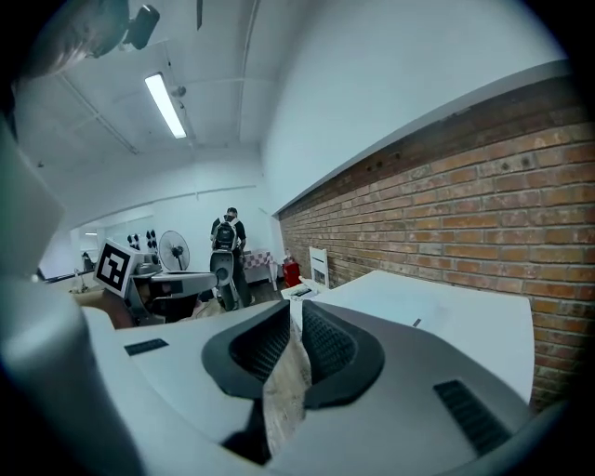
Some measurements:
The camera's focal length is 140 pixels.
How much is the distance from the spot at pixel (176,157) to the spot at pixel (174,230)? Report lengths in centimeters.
154.5 centimeters
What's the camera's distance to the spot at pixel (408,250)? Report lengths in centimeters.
59.9 centimeters
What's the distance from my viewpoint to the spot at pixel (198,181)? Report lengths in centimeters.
238.8 centimeters
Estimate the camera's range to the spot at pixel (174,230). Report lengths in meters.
2.238 meters
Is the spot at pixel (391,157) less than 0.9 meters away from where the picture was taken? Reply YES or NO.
YES
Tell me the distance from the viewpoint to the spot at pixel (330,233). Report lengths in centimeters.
124.5 centimeters
